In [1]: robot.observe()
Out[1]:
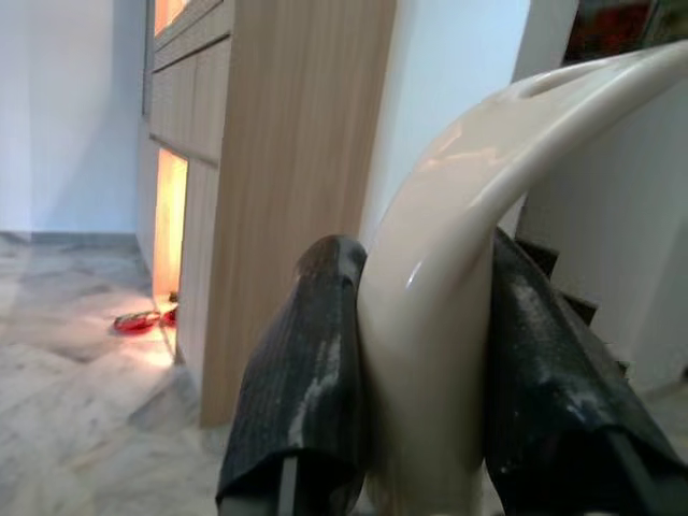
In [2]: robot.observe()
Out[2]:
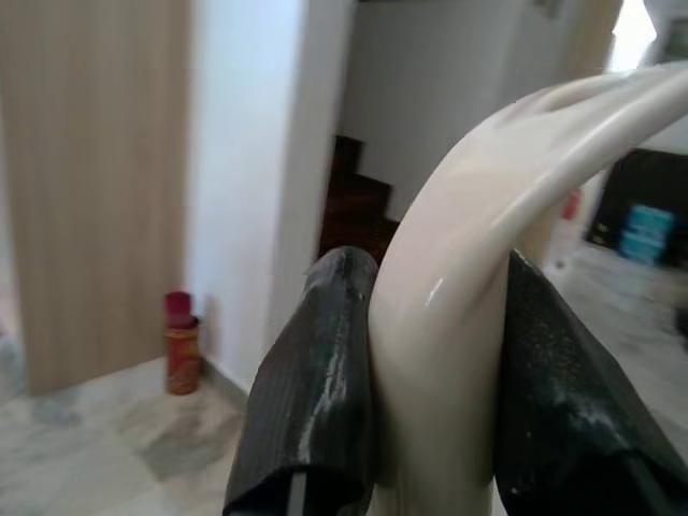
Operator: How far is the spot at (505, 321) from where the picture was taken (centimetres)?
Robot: Looks like 6.1 centimeters.
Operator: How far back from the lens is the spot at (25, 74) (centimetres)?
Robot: I'd say 91.1 centimeters.
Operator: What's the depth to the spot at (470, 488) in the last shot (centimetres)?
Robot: About 6.4 centimeters.
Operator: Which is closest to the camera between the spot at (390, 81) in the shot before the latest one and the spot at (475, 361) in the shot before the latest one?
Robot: I'd say the spot at (475, 361) in the shot before the latest one.
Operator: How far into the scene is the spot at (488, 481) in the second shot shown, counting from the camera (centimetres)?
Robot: The spot at (488, 481) in the second shot shown sits about 6.5 centimeters away.
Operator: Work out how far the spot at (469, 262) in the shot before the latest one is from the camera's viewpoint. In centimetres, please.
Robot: It's about 5.7 centimeters away.
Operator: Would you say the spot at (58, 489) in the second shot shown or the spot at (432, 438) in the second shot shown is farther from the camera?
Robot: Looks like the spot at (58, 489) in the second shot shown.
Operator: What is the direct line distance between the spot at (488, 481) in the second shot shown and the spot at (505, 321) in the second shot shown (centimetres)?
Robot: Estimated: 2.5 centimeters.
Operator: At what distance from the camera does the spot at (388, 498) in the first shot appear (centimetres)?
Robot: Maybe 6.9 centimeters.
